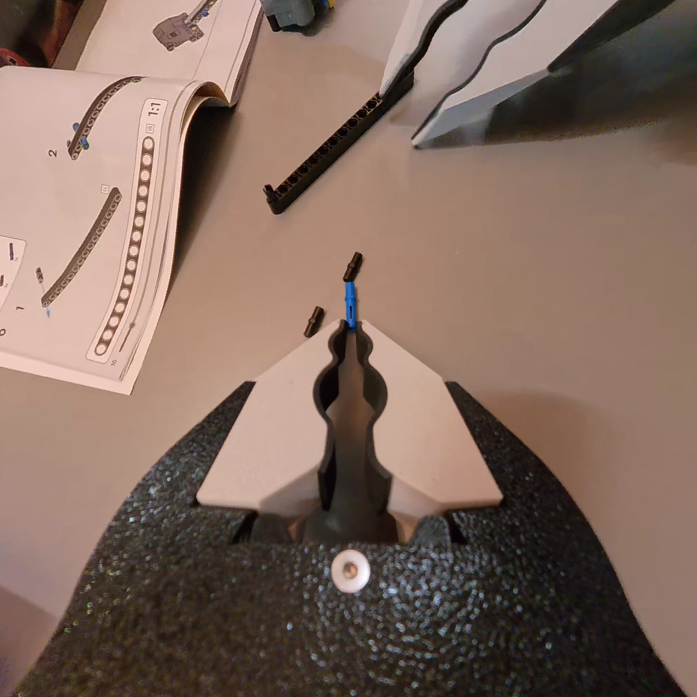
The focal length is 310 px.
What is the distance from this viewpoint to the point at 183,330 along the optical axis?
16.6cm

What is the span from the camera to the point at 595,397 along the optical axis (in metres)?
0.132

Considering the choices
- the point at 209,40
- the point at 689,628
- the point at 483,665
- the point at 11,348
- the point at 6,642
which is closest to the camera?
the point at 483,665

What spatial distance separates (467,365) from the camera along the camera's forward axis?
0.470 feet

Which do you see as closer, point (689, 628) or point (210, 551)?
point (210, 551)

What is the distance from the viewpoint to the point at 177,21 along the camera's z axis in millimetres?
233

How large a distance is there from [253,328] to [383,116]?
14.9 cm

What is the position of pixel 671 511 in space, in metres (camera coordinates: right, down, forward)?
(0.126, 0.064, 0.117)

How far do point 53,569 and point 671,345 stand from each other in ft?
0.957

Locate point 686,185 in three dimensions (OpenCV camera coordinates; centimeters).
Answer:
(16.7, -8.0, 15.4)

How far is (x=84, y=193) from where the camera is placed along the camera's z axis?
0.179 meters

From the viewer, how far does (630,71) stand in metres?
0.177

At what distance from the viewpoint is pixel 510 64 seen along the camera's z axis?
140mm

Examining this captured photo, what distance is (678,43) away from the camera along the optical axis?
178 millimetres

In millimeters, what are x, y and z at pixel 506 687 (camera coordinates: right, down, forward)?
(20, 43, 38)

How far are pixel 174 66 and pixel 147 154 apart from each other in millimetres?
101

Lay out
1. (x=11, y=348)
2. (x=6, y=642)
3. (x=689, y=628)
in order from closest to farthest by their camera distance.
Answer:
(x=689, y=628) → (x=6, y=642) → (x=11, y=348)

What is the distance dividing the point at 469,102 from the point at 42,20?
307 mm

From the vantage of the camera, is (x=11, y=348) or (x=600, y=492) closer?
(x=600, y=492)

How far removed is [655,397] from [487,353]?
0.069 m

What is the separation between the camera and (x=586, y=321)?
0.142 meters

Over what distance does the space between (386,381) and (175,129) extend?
0.576 feet

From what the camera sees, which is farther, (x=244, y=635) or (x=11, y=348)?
(x=11, y=348)
